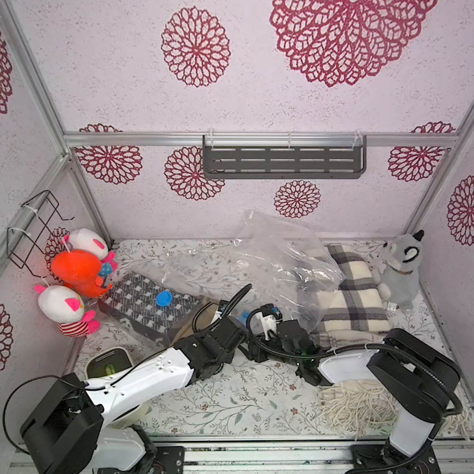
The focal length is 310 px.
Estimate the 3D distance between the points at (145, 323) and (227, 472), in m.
0.450
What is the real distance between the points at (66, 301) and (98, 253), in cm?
22.9
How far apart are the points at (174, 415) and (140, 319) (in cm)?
29.1
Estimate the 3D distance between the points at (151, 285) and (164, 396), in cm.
35.0
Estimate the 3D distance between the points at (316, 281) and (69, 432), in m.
0.743
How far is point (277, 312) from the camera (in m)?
0.823
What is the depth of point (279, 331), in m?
0.729
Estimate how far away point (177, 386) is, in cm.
56.5
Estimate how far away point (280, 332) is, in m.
0.726
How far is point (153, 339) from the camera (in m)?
0.929
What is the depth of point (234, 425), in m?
0.814
